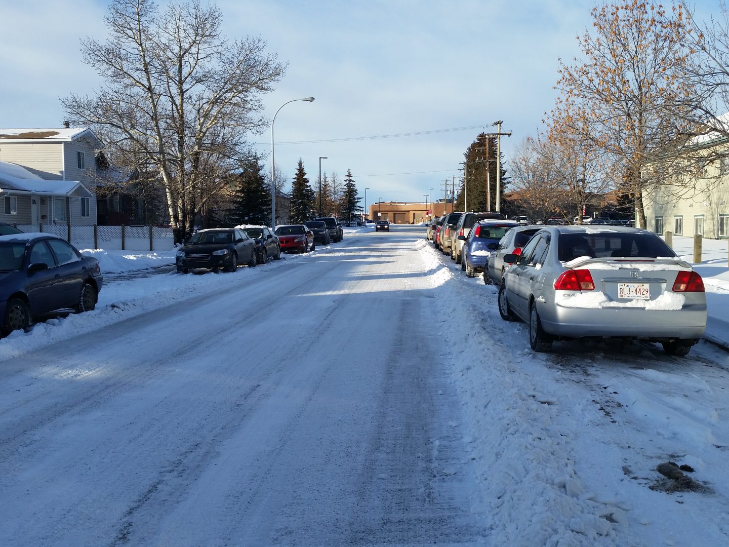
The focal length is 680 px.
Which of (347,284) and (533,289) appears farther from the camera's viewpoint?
(347,284)

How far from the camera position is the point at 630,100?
72.2 ft

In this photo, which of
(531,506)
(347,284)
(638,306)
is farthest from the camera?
(347,284)

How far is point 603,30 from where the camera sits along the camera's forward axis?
22677 mm

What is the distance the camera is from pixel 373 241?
4972cm

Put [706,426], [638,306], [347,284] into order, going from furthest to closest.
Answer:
1. [347,284]
2. [638,306]
3. [706,426]

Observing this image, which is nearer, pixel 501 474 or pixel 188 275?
pixel 501 474

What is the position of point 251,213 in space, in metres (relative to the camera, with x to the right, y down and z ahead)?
(-10.15, -5.41, 61.40)

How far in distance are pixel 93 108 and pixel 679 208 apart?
33809mm

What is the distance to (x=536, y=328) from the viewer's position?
8.66m

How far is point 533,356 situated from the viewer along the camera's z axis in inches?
333

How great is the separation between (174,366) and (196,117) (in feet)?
98.5

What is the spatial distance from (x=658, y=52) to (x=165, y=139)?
928 inches

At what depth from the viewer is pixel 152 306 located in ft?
44.4

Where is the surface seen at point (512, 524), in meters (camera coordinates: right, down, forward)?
(0.82, 1.39, 3.76)

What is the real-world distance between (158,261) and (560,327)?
2176 cm

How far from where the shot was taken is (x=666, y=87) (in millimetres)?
20374

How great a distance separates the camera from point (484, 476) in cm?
455

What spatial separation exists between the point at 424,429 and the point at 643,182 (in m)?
16.2

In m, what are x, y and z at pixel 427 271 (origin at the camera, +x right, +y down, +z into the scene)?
(2.01, -0.07, 21.86)

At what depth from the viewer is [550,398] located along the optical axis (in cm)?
636

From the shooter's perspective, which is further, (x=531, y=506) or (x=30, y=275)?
(x=30, y=275)

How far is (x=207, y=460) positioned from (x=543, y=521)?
2.50 meters
